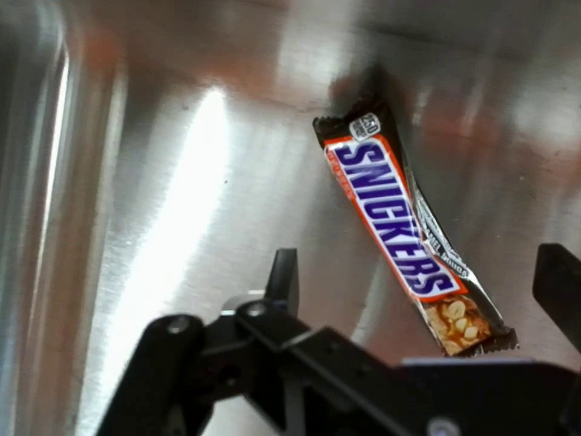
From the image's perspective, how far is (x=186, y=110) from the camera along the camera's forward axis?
220 millimetres

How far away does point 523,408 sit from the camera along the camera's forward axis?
3.04 inches

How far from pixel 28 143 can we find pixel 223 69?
91 mm

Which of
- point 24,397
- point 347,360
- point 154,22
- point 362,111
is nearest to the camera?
point 347,360

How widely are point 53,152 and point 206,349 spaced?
0.475 ft

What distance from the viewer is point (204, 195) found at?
22.4cm

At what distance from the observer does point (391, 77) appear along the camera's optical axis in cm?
19.8

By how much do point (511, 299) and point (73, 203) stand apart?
21.1cm

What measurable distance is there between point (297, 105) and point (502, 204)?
106mm

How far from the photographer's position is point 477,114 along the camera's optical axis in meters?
0.19

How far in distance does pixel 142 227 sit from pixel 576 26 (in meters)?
0.22

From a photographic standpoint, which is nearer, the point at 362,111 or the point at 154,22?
the point at 362,111

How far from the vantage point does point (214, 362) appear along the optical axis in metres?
0.11

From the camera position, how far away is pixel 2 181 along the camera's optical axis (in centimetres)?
20.4

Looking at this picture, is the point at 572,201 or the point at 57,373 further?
the point at 57,373

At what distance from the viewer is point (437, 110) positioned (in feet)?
0.64

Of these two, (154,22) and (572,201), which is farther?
(154,22)

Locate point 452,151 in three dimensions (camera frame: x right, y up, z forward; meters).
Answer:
(0.074, 0.031, 0.196)

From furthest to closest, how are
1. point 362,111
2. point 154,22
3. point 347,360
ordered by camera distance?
point 154,22, point 362,111, point 347,360

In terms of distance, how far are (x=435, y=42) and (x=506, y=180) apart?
70 millimetres

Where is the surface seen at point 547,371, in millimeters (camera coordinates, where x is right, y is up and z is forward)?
(52, -31, 85)

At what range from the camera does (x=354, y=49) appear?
19.9 cm

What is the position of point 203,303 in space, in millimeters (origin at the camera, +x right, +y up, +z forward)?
(-44, -44, 233)
